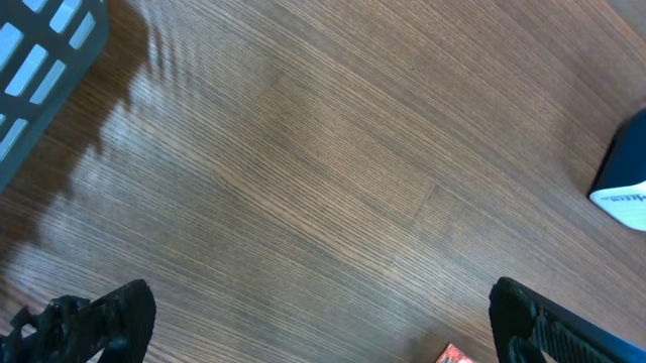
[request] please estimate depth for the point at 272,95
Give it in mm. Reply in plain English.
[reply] It's about 258mm away.
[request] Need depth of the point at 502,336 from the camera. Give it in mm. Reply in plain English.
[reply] The depth is 86mm.
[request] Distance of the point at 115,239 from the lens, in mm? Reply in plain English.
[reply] Roughly 228mm from the viewpoint.
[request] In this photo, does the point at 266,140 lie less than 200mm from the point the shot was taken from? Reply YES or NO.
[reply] NO
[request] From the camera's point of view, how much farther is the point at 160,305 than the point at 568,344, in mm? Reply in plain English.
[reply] 170mm.
